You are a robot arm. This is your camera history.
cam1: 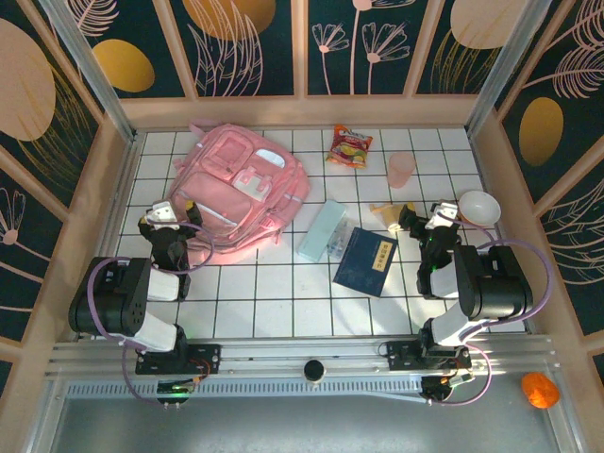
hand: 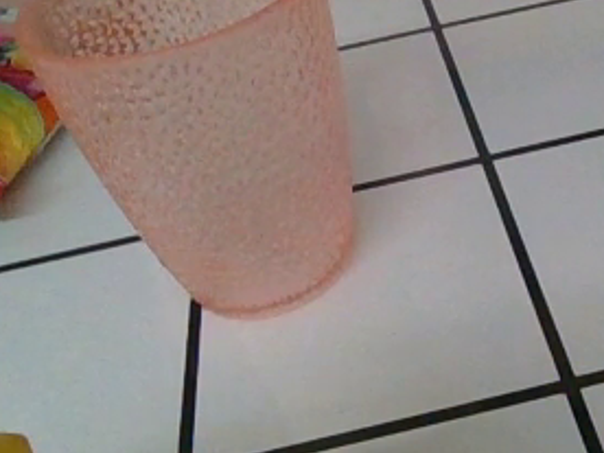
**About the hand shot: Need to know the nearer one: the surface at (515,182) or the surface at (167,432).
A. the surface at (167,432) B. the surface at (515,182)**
A

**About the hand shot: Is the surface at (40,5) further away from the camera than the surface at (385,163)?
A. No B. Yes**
A

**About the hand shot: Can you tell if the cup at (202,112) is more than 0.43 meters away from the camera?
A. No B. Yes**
A

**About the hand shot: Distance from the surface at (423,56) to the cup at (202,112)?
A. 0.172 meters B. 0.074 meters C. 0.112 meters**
A

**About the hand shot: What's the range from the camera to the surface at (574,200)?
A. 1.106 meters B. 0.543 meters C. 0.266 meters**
C

